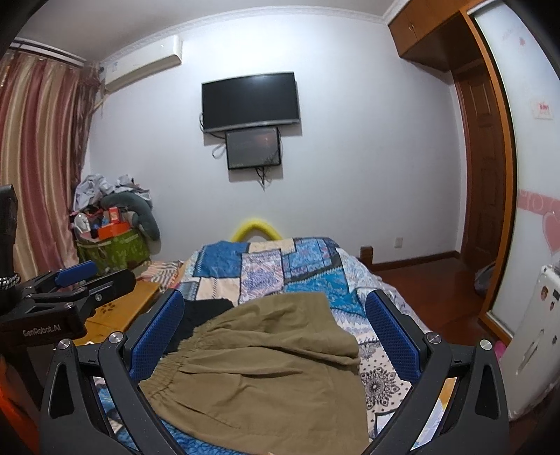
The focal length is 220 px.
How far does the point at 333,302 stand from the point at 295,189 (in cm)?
118.1

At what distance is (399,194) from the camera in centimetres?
161.8

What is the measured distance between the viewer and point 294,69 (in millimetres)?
1360

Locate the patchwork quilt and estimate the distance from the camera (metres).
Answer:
(266, 266), 0.865 metres

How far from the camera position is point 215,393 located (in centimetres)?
23.5

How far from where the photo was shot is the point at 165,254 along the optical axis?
5.843ft

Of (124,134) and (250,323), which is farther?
(124,134)

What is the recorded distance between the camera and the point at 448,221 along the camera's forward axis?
1.671 metres

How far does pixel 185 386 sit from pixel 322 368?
0.766 ft

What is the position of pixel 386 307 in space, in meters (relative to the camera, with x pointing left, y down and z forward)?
(-0.059, 0.039, 0.096)

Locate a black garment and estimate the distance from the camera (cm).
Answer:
(200, 315), 61.9 cm

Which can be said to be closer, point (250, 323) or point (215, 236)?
point (250, 323)

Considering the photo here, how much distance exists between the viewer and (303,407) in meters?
0.221

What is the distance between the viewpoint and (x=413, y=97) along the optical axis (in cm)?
137.3

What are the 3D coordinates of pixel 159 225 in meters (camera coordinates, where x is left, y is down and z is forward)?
(1.000, -0.058, 1.715)

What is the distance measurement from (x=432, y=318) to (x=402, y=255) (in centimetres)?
81.1

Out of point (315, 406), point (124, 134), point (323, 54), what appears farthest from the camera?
point (124, 134)

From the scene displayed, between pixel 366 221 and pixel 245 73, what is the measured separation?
156.9 cm

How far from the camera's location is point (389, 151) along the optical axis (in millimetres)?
1522
